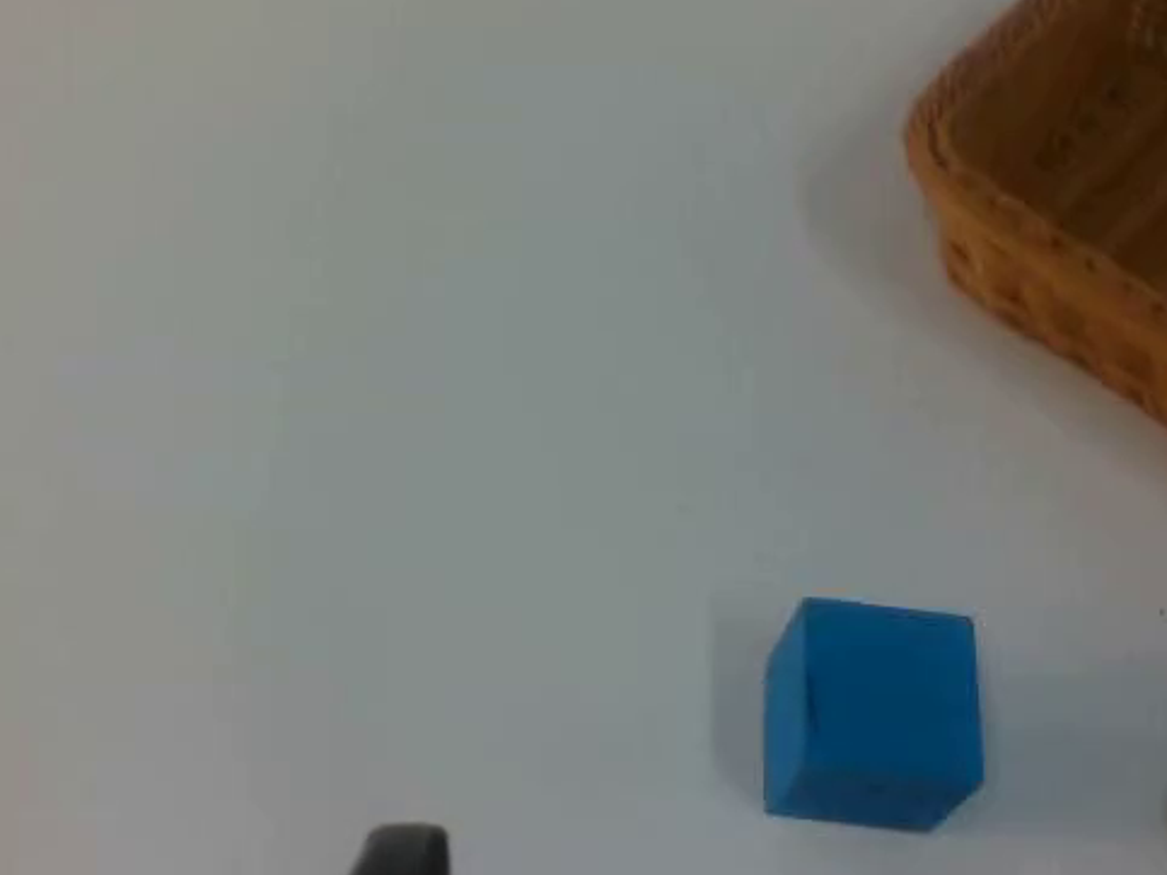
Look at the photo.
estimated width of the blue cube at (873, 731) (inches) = 2.4
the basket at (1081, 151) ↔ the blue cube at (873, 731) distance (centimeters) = 28.2
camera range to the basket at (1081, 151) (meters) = 0.564
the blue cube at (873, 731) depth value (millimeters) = 401
